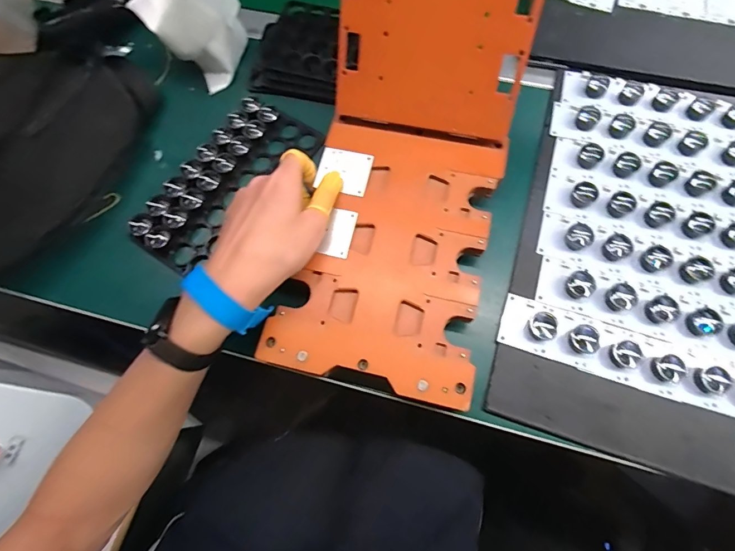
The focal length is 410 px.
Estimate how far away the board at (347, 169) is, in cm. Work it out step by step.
Endpoints: (318, 164), (369, 177)
True size ~ 4.9 cm
Apparent size = sqrt((369 - 318)**2 + (177 - 164)**2) = 53 px
Distance = focal length * true size / apparent size = 410 * 4.9 / 53 = 37.9 cm
